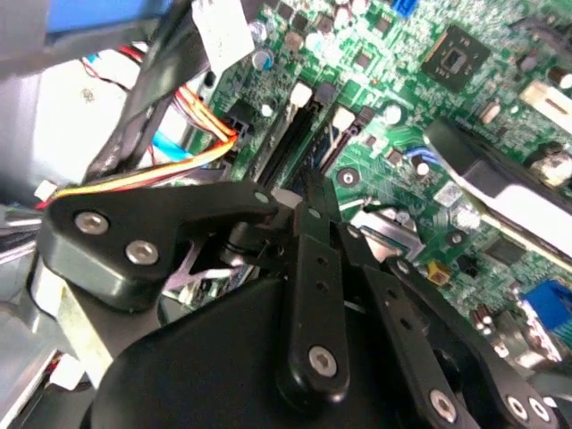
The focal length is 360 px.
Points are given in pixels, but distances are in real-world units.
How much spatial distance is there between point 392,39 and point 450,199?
90mm

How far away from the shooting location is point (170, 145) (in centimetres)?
14.4

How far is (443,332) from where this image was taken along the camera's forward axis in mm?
103

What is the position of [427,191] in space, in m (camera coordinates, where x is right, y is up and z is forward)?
(0.076, 0.011, 0.189)

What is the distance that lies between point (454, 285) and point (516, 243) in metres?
0.044

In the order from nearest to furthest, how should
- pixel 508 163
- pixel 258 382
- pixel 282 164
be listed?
pixel 258 382 < pixel 508 163 < pixel 282 164

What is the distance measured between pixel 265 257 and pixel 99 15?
78mm

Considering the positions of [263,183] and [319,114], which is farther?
[263,183]

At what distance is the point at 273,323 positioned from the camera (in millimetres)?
77

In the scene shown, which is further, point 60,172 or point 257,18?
point 60,172

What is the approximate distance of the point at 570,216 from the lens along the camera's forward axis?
0.375ft

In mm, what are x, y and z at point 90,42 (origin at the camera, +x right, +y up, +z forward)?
(-46, 40, 83)

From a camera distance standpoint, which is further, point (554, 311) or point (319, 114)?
point (554, 311)

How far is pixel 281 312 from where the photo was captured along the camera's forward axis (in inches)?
3.12

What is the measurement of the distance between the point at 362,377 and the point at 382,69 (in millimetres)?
132

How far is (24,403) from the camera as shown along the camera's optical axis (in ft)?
0.640

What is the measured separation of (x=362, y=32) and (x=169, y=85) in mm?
92

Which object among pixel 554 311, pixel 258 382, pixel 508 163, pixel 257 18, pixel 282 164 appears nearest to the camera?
pixel 258 382

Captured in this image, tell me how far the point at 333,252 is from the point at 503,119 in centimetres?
12.2

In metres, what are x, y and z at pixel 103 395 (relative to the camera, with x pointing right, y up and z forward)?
(-0.027, -0.027, 0.052)

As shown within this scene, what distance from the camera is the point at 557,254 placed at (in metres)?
0.119

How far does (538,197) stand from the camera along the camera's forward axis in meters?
0.111

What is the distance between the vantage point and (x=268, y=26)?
151 millimetres
